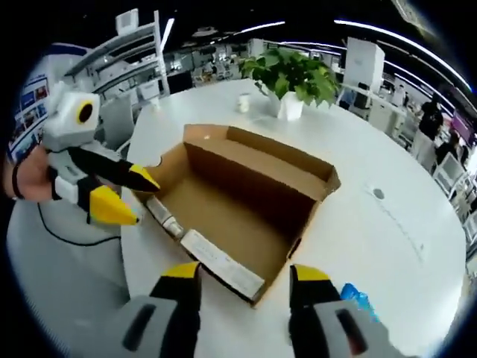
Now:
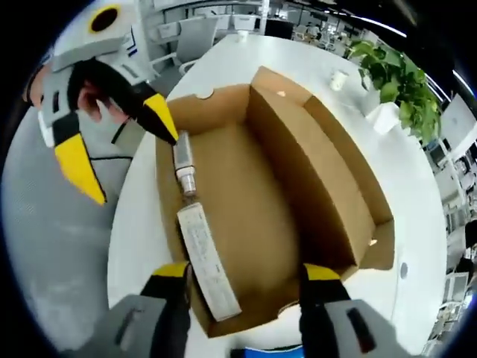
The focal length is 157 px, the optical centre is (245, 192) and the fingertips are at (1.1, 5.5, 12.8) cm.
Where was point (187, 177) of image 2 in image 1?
[172, 224]
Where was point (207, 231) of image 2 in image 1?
[208, 242]
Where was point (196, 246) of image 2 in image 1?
[204, 254]
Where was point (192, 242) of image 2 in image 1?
[200, 253]
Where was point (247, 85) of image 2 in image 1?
[181, 143]
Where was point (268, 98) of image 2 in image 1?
[200, 144]
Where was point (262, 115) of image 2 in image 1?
[203, 158]
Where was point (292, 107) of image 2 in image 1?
[220, 143]
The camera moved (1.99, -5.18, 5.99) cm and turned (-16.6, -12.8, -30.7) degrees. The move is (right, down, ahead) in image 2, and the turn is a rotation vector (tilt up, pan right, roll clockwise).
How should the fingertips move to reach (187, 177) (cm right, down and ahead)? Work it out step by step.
Match in image 1: (172, 224)
Lens distortion: too large to triangulate
Estimated depth ≈ 20.8 cm
Right of the camera ≈ -8.1 cm
Down from the camera ≈ -2.1 cm
From the fingertips = (right, down, depth) - fingertips = (-8.1, -2.1, 20.8) - (1.1, 5.5, 12.8) = (-9.2, -7.6, 8.0) cm
If I closed now, would that point be between the fingertips? no
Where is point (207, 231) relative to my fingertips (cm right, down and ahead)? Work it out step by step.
Match in image 1: (208, 242)
Lens distortion: small
Without the rotation = (208, 242) rotated by (16.6, 12.8, 30.7) degrees = (236, 181)
Parallax in y = 181 - 231 = -50 px
Pixels from centre = 181 - 192 = -11 px
Depth = (focal length * move down - pixels from centre * move ahead) / parallax = (157 * (-5.18) - (-11) * 5.99) / (-50) = (-813.26 - (-65.89)) / (-50) = -747.37 / (-50) = 14.9 cm
Right of the camera ≈ -3.8 cm
Down from the camera ≈ 3.9 cm
From the fingertips = (right, down, depth) - fingertips = (-3.8, 3.9, 14.9) - (1.1, 5.5, 12.8) = (-4.9, -1.6, 2.1) cm
If I closed now, would that point be between the fingertips? no
